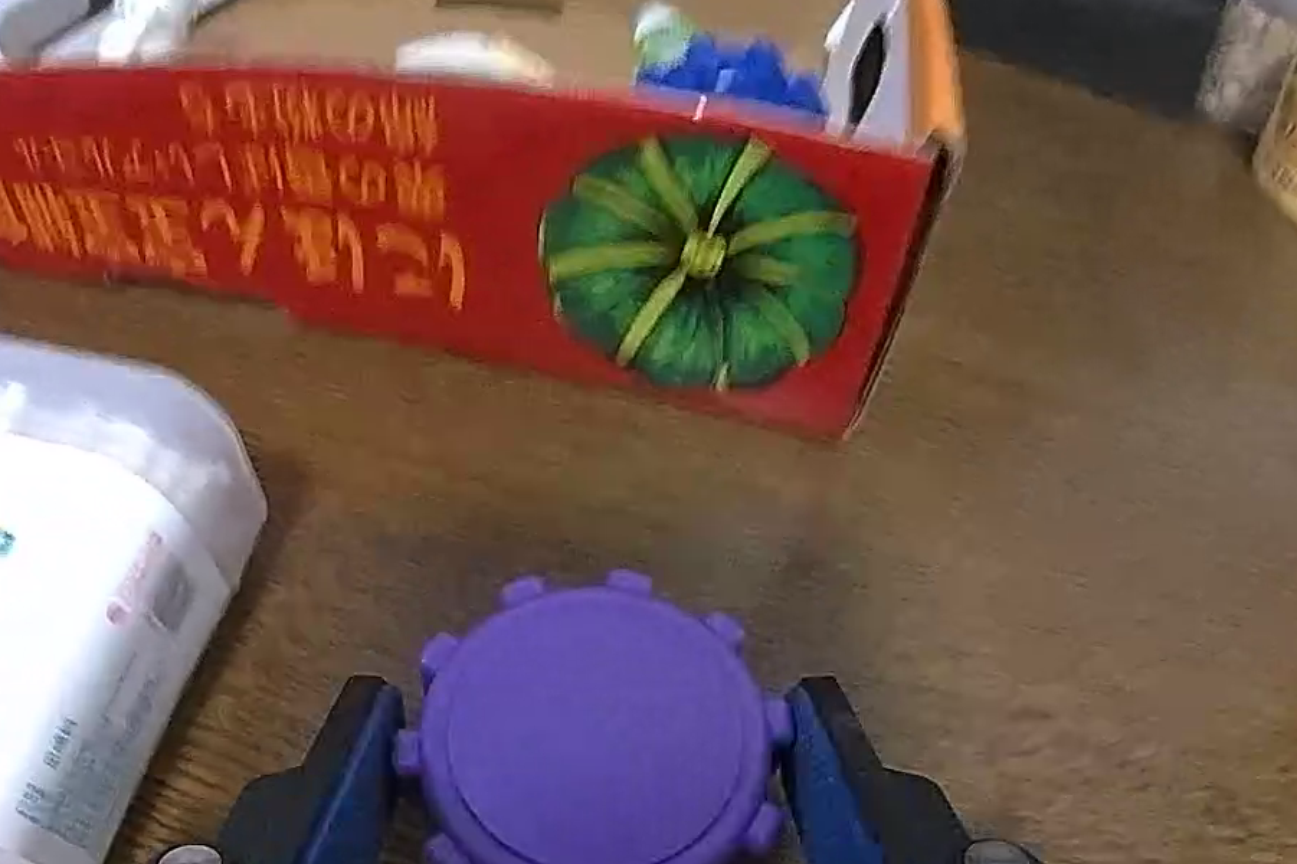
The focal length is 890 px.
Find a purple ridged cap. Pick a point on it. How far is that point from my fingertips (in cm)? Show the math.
Where the fingertips would meet: pixel (599, 706), depth ≈ 12.9 cm
Purple ridged cap: pixel (593, 742), depth ≈ 10.6 cm
Ahead = object depth − fingertip depth = 10.6 − 12.9 = -2.3 cm
Right of the fingertips ≈ -0.1 cm
Down from the fingertips ≈ -0.2 cm
Total distance = √(ahead² + right² + down²) = √((-2.3)² + (-0.1)² + (-0.2)²) = 2.3 cm
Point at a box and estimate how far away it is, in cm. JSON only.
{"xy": [586, 228], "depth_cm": 15.6}
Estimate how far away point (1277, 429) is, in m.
0.192
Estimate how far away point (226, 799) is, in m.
0.124
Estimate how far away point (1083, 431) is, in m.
0.187
